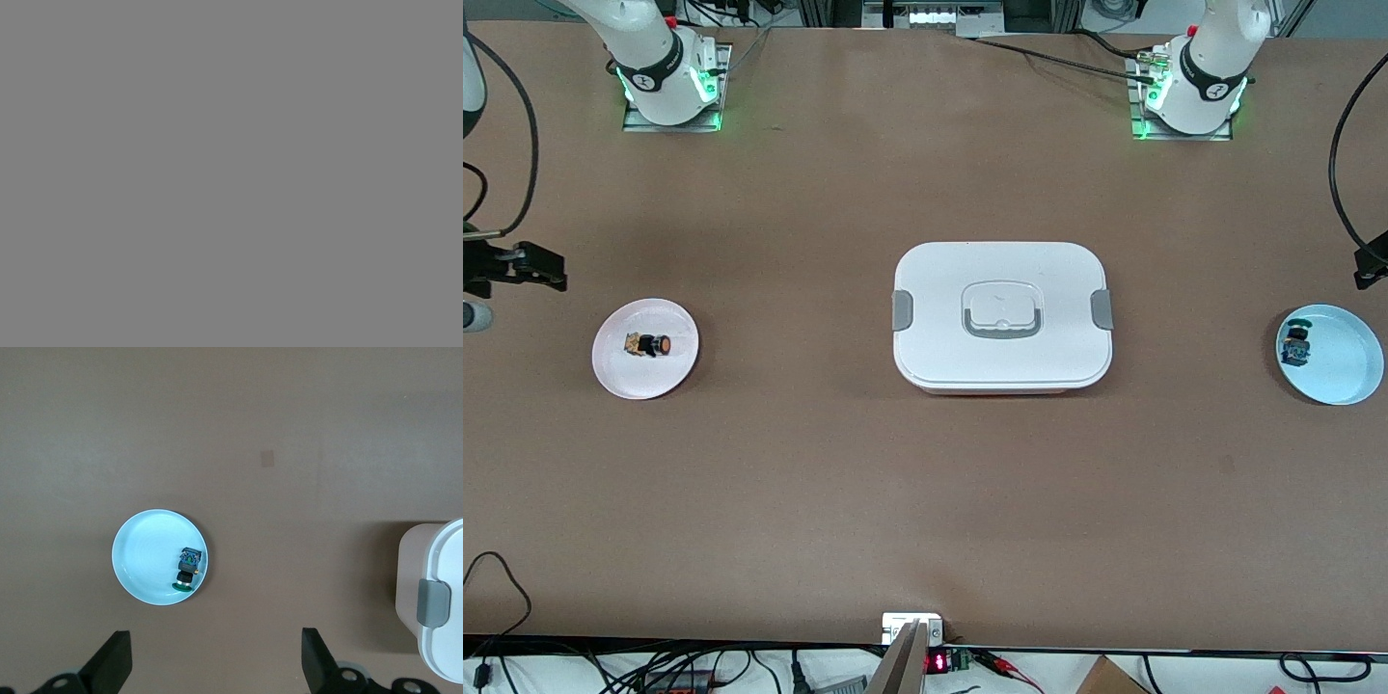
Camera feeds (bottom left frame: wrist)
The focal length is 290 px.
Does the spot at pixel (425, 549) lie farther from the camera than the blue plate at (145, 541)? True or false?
false
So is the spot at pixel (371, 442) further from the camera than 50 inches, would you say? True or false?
false
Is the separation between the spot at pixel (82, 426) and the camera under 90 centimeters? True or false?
true
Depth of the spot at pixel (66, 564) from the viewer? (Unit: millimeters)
Roughly 581 millimeters.
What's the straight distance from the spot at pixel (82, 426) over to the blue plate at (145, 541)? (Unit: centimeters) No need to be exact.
That's roughly 25 centimeters.
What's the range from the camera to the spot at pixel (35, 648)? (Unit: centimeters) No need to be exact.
60 centimeters from the camera.
